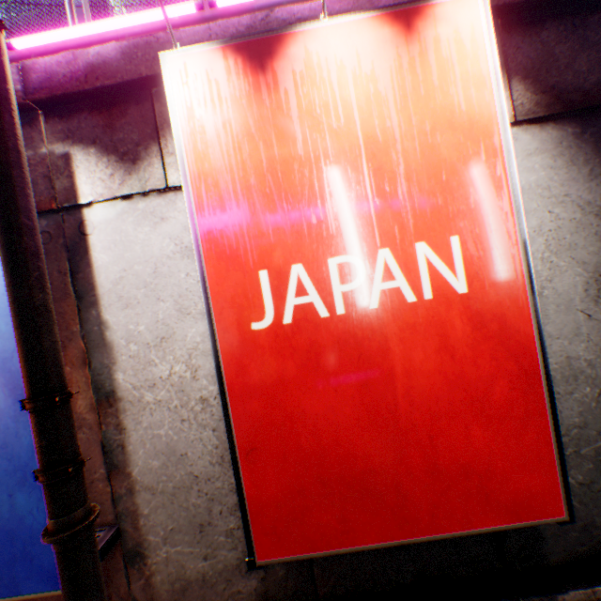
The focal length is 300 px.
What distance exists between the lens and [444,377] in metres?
2.46

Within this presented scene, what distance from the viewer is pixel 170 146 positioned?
3129 mm

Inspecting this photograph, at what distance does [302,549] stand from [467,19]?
179 inches

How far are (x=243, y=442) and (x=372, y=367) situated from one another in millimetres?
1249

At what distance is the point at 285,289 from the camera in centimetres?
249

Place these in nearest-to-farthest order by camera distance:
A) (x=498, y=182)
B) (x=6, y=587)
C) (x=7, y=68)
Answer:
(x=7, y=68) → (x=498, y=182) → (x=6, y=587)

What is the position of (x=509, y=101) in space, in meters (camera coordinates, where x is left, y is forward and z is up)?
(-2.11, 3.03, 2.00)

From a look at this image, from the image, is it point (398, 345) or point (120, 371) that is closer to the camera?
point (398, 345)

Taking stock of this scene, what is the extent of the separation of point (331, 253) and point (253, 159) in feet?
3.31

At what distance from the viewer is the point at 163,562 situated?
10.7ft

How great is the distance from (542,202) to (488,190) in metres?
1.15

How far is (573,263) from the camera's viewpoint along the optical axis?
3076 millimetres

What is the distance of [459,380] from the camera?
2.46 meters

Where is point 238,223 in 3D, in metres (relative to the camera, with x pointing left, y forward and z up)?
(0.52, 2.50, 0.64)

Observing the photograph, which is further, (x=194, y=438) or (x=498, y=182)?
(x=194, y=438)

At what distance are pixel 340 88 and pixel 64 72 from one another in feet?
9.15

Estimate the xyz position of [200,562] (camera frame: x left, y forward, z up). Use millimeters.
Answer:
(1077, 3236, -2827)

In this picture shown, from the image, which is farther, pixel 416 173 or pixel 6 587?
pixel 6 587

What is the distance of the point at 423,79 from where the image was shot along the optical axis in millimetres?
2432

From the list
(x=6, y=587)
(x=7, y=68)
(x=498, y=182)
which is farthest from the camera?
(x=6, y=587)

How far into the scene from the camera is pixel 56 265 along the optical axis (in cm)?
323

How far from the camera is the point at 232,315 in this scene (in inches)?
98.9

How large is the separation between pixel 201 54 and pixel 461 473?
4.07 meters
